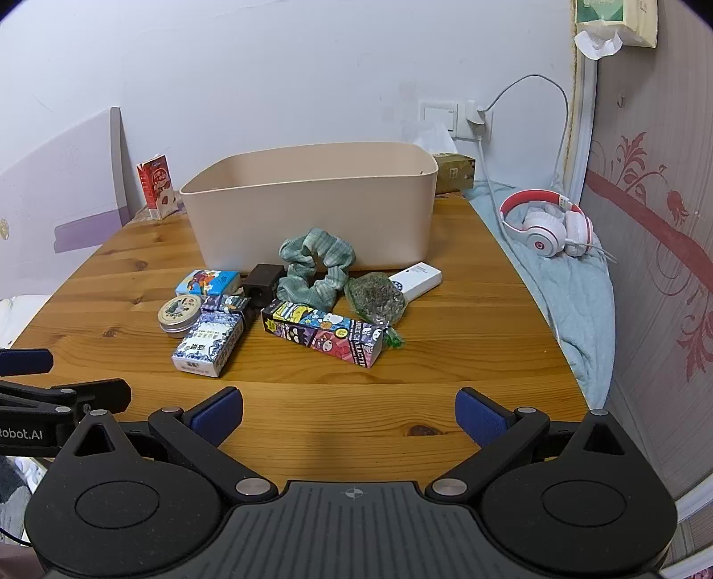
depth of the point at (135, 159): 70.0 cm.
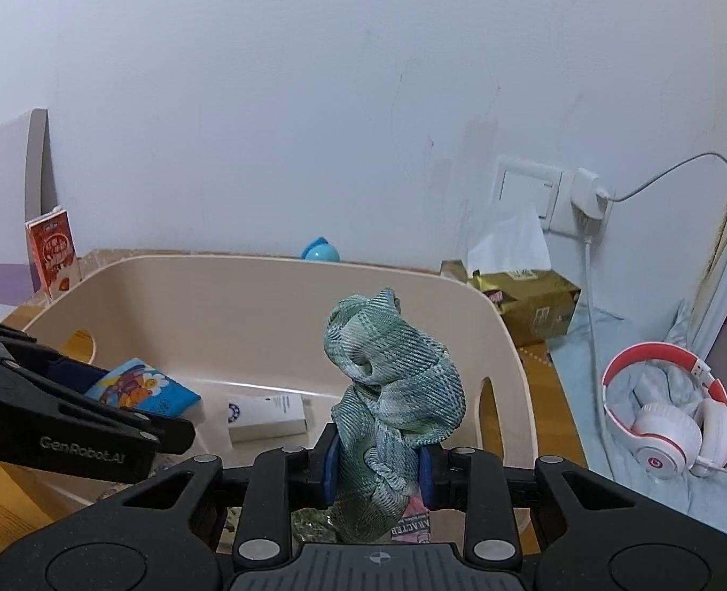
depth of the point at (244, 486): 8.3 cm.
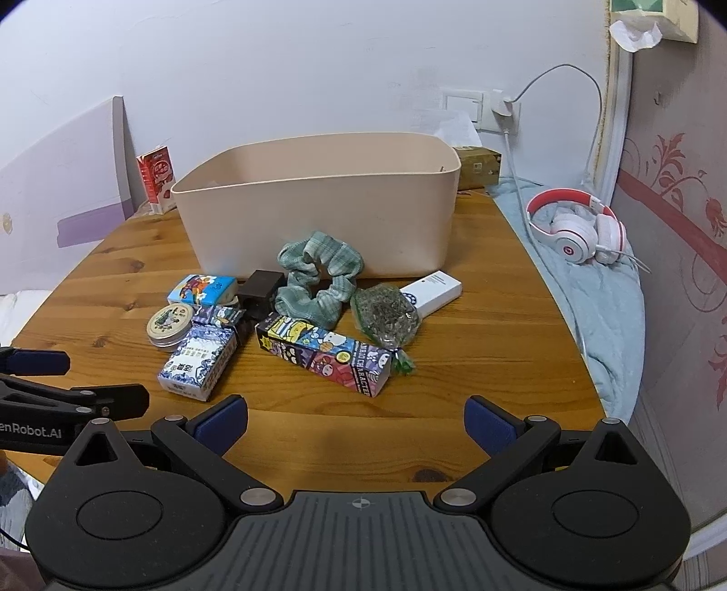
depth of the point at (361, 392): 24.2 cm.
